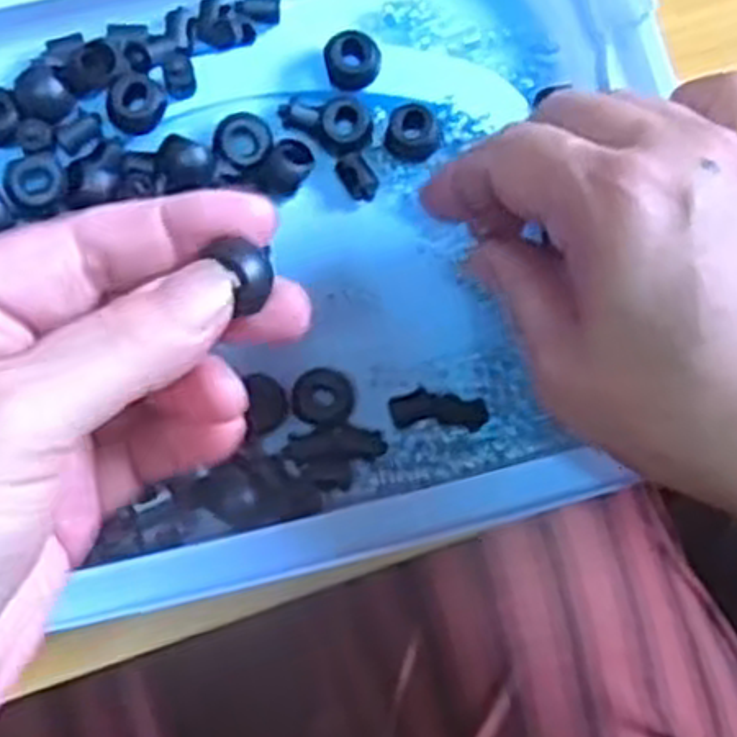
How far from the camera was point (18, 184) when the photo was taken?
35.0 centimetres

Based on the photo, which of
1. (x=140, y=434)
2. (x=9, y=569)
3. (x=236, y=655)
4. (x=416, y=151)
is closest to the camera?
(x=9, y=569)

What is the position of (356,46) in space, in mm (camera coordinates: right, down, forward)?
(-4, -99, 365)

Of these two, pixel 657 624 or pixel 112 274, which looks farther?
pixel 657 624

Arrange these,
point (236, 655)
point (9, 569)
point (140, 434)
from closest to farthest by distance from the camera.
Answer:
point (9, 569)
point (140, 434)
point (236, 655)

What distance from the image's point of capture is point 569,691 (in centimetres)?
40.7

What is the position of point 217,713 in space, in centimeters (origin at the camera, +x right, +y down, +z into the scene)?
(-8.3, 18.9, 64.5)

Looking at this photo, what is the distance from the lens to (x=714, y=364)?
26.3 cm

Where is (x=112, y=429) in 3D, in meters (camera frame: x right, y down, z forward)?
(-0.063, 0.015, 0.290)

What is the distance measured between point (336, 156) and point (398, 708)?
199mm

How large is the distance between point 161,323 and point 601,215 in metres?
0.102

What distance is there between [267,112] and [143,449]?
12.8cm

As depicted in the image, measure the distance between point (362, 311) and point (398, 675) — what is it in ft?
0.470

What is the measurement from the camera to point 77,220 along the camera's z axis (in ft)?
0.866

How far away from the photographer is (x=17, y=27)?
0.372 meters

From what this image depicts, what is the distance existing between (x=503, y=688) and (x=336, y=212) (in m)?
0.174

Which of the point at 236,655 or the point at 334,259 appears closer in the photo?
the point at 334,259

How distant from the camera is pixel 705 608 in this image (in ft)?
1.464

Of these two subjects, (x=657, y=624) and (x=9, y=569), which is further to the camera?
(x=657, y=624)

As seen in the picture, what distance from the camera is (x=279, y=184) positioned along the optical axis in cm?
36.0

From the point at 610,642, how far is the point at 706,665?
0.045 metres

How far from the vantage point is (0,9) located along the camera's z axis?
1.212 ft

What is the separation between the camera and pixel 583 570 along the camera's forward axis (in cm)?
41.7
